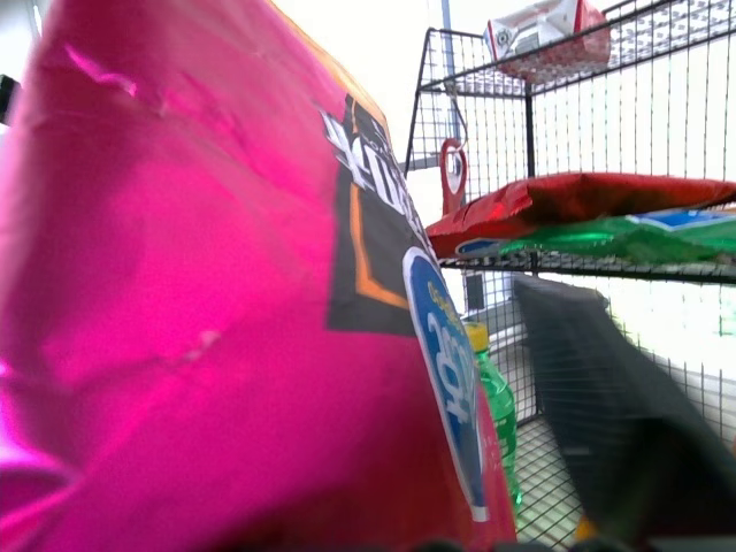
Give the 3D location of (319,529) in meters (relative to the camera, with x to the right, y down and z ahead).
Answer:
(-0.006, 0.033, 0.059)

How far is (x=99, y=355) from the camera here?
0.055 metres

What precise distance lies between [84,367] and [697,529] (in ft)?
0.276

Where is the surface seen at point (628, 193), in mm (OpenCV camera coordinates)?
(165, -51, 277)

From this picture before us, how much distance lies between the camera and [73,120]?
0.213 ft

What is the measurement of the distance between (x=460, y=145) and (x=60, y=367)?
0.430 m

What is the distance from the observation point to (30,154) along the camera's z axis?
6.1 cm

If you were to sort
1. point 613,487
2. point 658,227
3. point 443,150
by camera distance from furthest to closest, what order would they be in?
point 443,150 → point 658,227 → point 613,487

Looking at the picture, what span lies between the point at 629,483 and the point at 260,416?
58mm

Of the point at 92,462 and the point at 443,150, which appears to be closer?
the point at 92,462

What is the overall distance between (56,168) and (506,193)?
0.257 m

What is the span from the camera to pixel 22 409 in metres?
0.050

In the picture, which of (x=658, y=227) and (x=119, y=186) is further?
(x=658, y=227)

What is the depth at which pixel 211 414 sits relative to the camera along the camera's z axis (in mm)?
57

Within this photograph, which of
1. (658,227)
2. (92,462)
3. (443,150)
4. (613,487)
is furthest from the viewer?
(443,150)

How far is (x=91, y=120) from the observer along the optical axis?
66 millimetres

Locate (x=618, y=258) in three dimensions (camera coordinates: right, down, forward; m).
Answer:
(0.138, -0.010, 0.242)

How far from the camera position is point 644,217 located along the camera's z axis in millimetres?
231

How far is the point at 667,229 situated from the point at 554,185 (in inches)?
2.40

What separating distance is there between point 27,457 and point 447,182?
1.307ft

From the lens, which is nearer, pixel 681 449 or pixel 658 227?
pixel 681 449

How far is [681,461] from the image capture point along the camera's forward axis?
0.066m

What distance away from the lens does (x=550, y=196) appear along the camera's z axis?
253 millimetres
